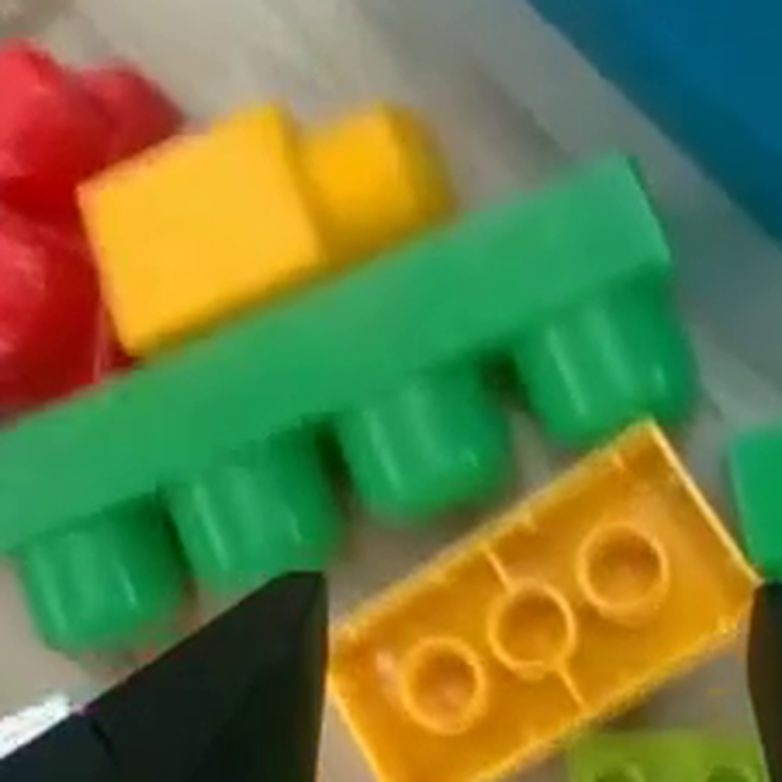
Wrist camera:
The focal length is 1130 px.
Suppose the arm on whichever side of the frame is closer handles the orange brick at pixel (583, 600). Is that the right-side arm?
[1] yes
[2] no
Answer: [1]
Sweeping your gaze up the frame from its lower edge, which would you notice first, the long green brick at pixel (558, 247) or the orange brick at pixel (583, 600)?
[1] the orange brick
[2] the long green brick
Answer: [1]
